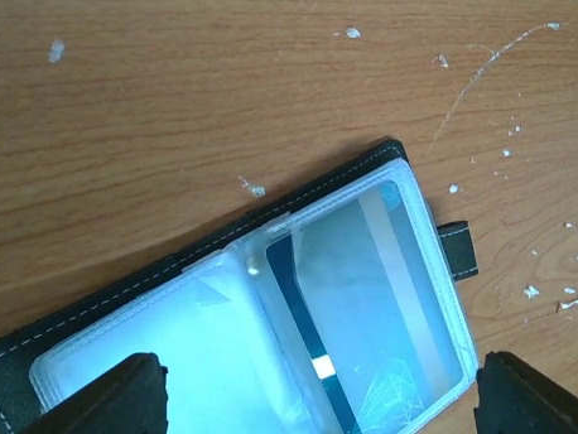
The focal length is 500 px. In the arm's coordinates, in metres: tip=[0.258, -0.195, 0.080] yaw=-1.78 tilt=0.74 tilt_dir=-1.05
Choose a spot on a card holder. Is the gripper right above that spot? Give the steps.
Card holder: at (309, 334)
Spot straight below the gripper: (206, 329)
Error right in the image ≈ 0.033 m
Error up in the image ≈ -0.005 m
Image right, in the arm's axes = (cos(yaw), sin(yaw)) = (cos(-1.78), sin(-1.78)) = (-0.208, -0.978)
Image up, in the arm's axes = (-sin(yaw), cos(yaw)) = (0.978, -0.208)
Move = error right × image right + error up × image up = 0.033 × (-0.208, -0.978) + (-0.005) × (0.978, -0.208) = (-0.012, -0.031) m
New position = tip + move = (0.258, -0.195) + (-0.012, -0.031) = (0.246, -0.226) m
Length of the move = √((-0.012)² + (-0.031)²) = 0.033 m
Lined up (within 0.02 m)? 0.033 ≥ 0.02, so no
